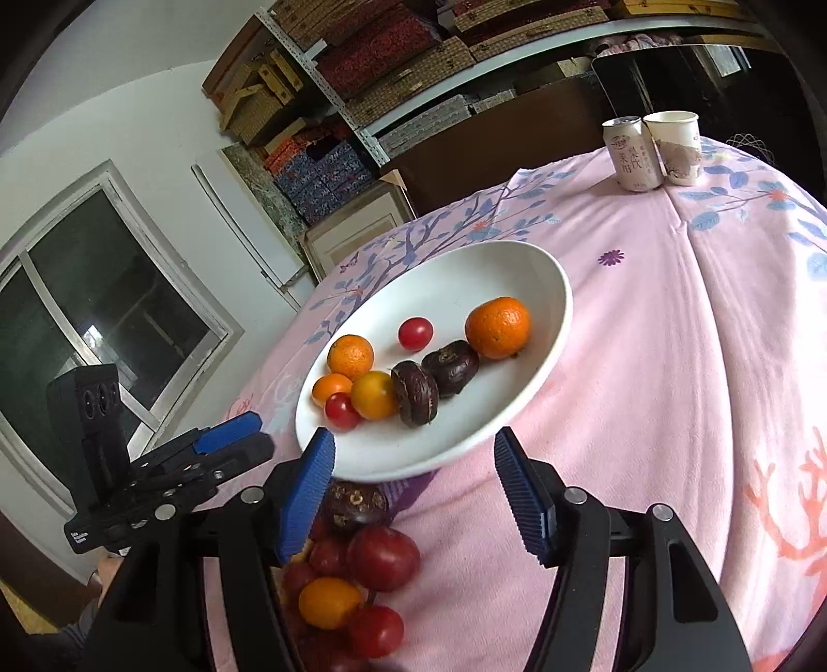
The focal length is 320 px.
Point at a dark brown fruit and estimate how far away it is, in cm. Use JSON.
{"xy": [414, 394], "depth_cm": 19.2}
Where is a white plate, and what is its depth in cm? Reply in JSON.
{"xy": [559, 309], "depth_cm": 18.7}
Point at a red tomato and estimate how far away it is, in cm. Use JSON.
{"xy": [340, 410], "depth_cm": 24.3}
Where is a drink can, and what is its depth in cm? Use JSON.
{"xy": [631, 153], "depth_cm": 24.9}
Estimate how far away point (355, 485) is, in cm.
18.5
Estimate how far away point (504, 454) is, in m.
0.103
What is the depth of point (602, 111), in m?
0.682
